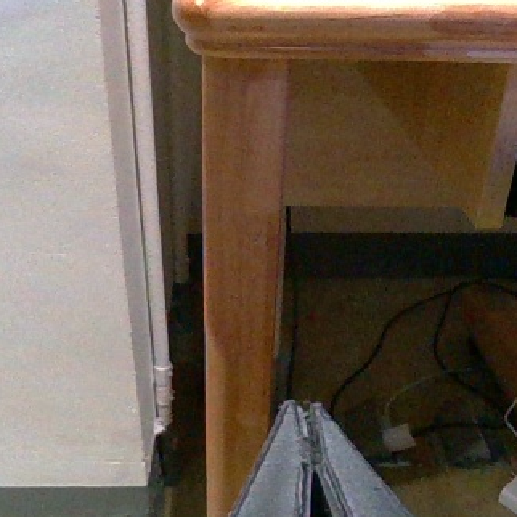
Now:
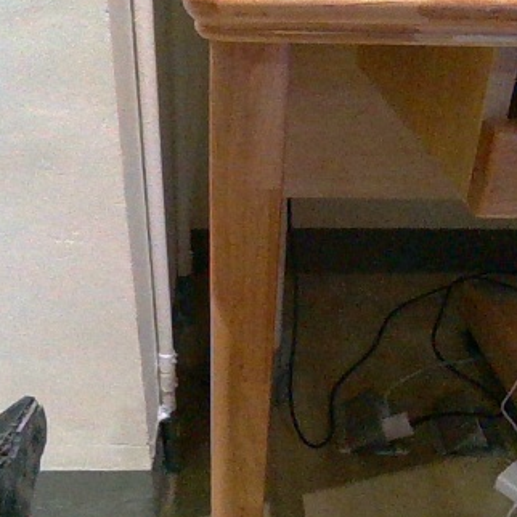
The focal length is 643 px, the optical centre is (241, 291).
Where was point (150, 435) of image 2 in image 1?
[145, 451]
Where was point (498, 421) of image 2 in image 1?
[502, 432]
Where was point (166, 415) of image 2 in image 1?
[162, 428]
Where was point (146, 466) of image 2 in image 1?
[142, 482]
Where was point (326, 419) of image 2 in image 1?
hidden
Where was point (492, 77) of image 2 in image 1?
[507, 95]
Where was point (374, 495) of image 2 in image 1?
hidden
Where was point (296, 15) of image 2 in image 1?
[295, 29]
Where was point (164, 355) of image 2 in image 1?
[160, 368]
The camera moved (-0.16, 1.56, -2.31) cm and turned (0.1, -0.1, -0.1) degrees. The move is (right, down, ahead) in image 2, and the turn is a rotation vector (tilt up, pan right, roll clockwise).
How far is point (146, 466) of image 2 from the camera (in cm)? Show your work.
In image 1: (142, 482)
Lens distortion: small
Without the rotation = (142, 482) rotated by (-0.1, 0.1, 0.1) degrees = (143, 483)
Shift in y = 483 - 466 = 17 px
Pixels from centre = 483 - 291 = 192 px
Depth = (focal length * move down - pixels from centre * move ahead) / shift = (643 * 1.56 - 192 * (-2.31)) / 17 = (1003.08 - (-443.52)) / 17 = 1446.6 / 17 = 85.1 cm
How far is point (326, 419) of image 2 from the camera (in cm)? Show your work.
In image 1: hidden, so can't triangulate
Estimated depth ~ 112.9 cm
